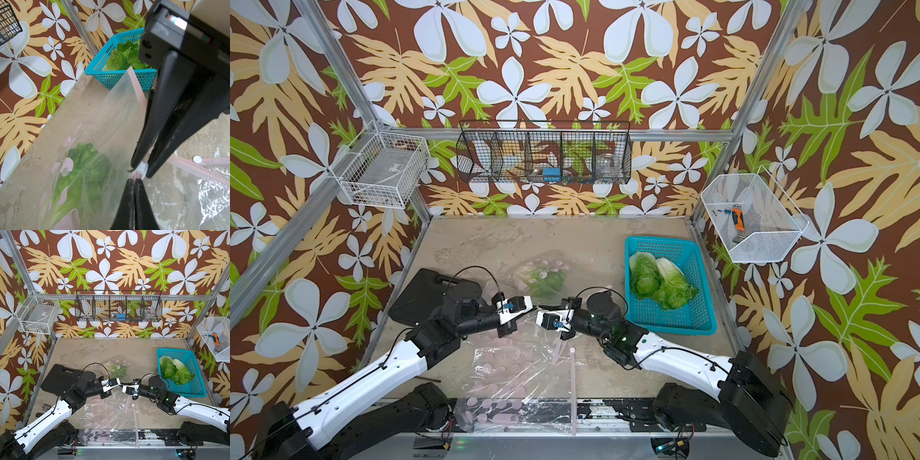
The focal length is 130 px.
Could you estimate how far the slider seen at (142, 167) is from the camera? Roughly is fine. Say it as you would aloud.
Ten centimetres
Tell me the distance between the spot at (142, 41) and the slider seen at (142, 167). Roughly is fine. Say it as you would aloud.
Nine centimetres
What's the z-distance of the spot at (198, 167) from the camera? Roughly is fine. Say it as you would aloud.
Twenty-four centimetres
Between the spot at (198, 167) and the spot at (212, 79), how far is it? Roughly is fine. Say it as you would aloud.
Twenty-four centimetres
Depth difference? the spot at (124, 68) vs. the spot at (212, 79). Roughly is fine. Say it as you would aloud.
Thirty-three centimetres
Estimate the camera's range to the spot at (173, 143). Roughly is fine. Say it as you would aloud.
Eight centimetres
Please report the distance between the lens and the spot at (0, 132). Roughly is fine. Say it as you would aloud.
Fifty-two centimetres
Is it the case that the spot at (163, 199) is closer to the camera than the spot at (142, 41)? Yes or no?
No
